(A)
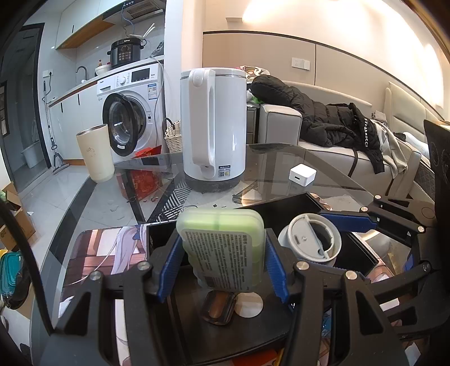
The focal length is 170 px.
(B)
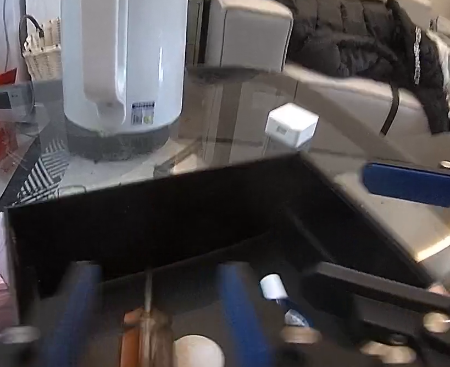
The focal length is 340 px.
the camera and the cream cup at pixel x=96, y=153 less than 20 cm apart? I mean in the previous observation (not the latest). Nope.
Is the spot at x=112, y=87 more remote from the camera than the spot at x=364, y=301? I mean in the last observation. Yep.
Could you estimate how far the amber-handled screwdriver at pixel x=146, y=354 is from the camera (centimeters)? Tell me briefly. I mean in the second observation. The camera is 13.2 cm from the amber-handled screwdriver at pixel x=146, y=354.
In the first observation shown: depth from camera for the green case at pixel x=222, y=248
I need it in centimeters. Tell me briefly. Depth: 10.0 cm.
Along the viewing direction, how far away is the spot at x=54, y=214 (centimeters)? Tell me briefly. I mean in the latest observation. About 14.1 cm.
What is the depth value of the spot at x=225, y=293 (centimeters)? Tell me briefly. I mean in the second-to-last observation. Close to 13.0 cm.
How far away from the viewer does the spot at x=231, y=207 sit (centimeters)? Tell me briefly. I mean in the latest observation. 20.3 cm from the camera.
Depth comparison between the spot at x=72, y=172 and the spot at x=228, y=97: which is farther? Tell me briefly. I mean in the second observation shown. The spot at x=228, y=97.
